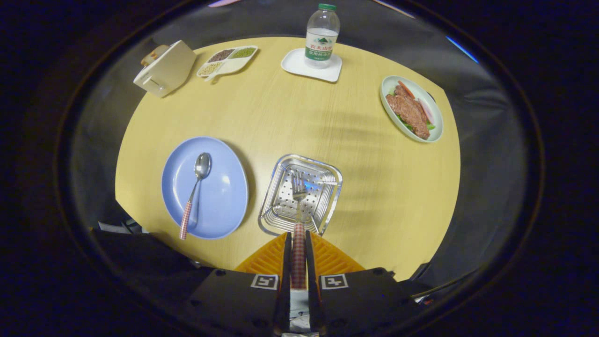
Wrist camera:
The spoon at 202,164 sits 25.1 cm from the camera.
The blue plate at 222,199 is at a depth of 25.7 cm.
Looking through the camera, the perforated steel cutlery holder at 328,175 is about 25.8 cm away.
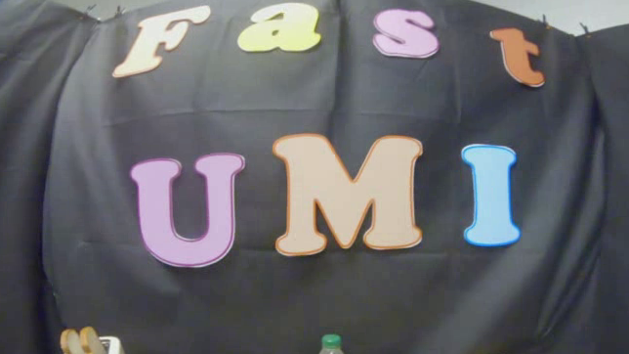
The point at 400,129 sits 76.4 cm from the camera.
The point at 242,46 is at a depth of 82.5 cm.
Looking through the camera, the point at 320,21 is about 83.2 cm away.
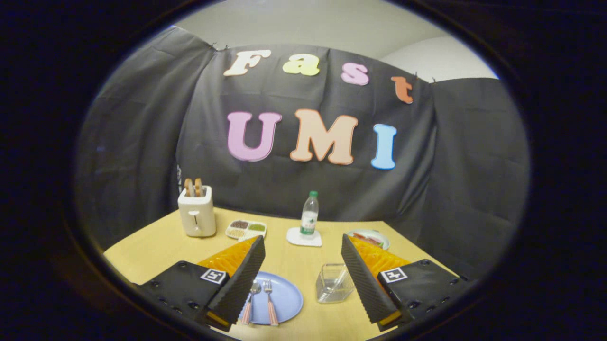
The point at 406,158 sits 82.1 cm from the camera.
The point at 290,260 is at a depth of 43.4 cm.
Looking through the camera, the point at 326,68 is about 73.9 cm away.
